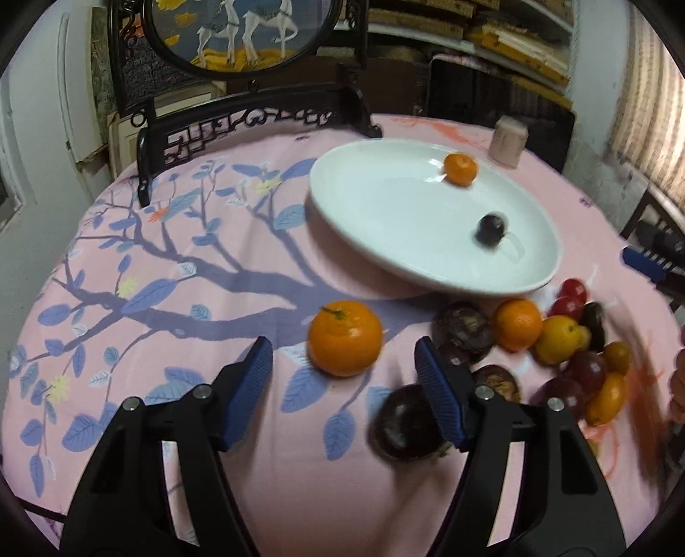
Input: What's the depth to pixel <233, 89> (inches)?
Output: 33.1
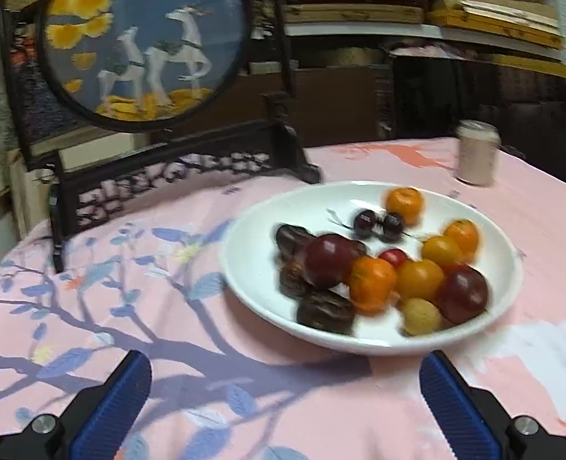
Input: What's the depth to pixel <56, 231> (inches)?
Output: 14.5
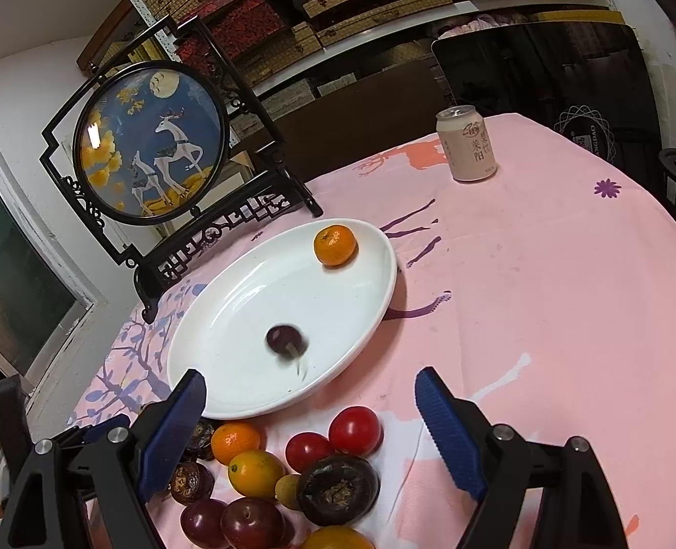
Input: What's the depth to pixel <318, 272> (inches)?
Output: 13.0
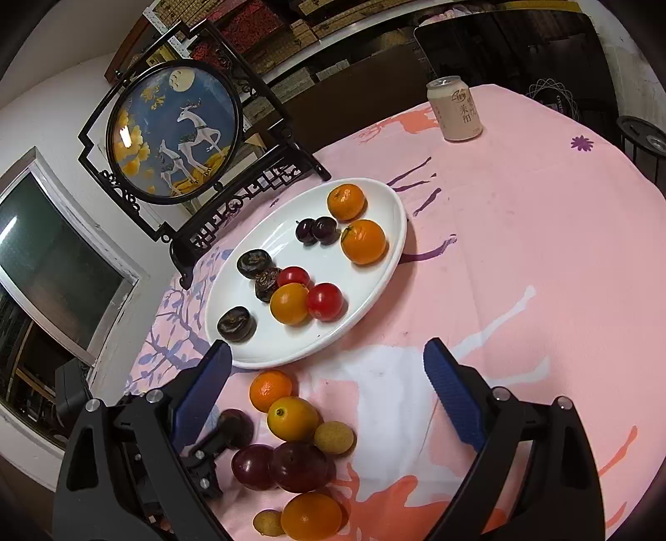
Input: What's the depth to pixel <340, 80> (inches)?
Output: 34.2
